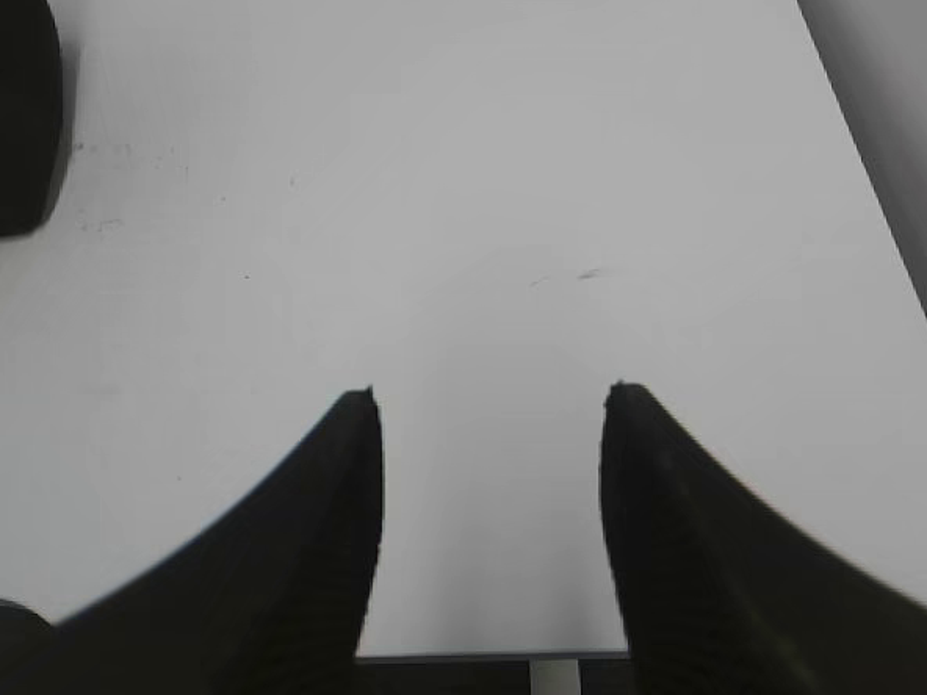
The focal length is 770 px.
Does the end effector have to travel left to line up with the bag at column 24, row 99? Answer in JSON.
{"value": true}
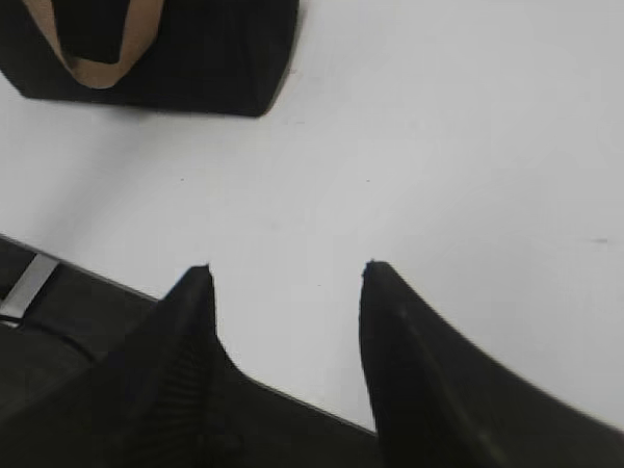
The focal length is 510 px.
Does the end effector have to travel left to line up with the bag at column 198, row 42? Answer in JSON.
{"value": true}
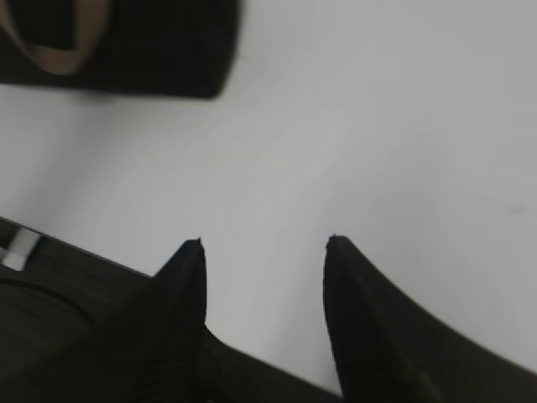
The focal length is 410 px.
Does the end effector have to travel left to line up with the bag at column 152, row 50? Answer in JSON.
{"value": true}
